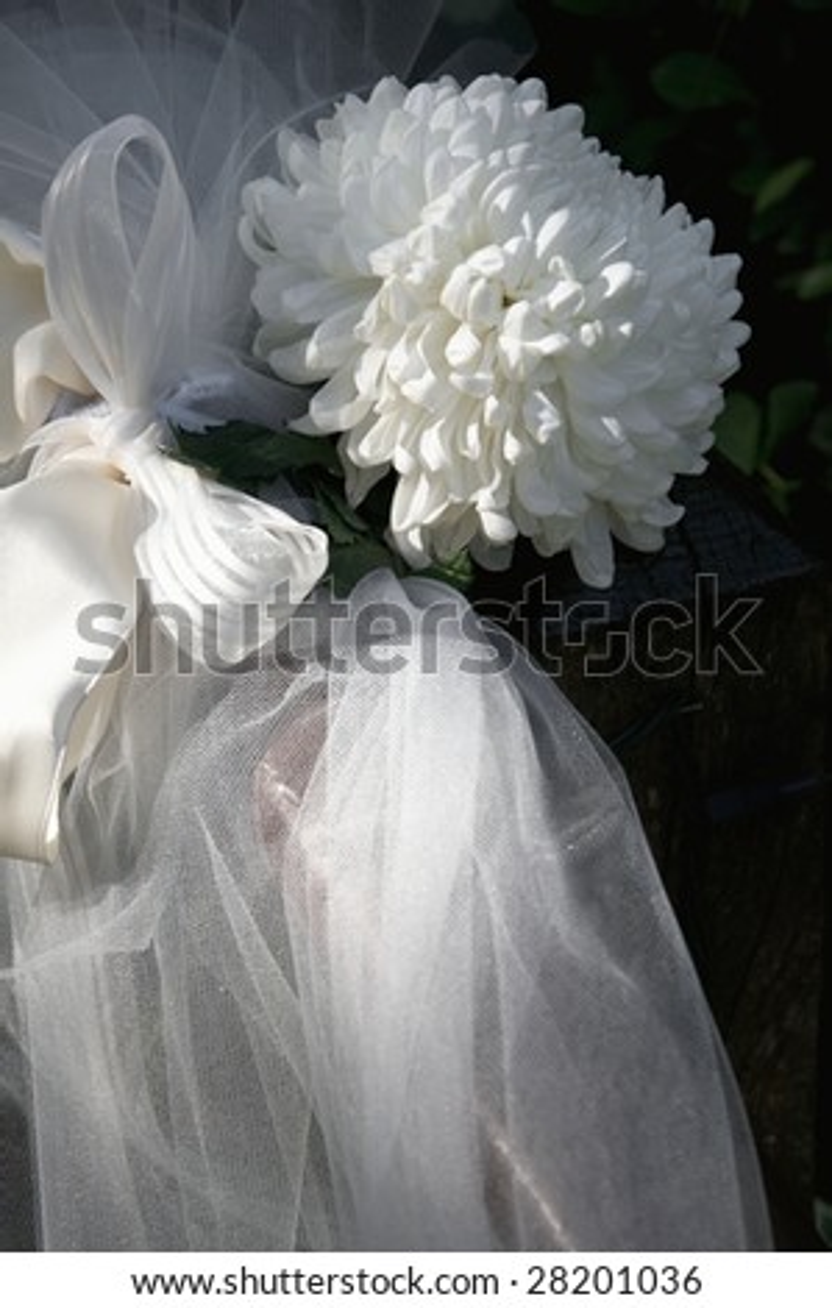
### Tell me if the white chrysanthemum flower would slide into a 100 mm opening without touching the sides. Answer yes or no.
no

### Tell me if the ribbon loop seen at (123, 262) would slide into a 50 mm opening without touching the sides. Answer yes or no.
yes

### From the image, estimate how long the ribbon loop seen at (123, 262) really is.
around 71 mm

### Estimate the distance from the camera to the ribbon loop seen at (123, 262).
around 763 mm

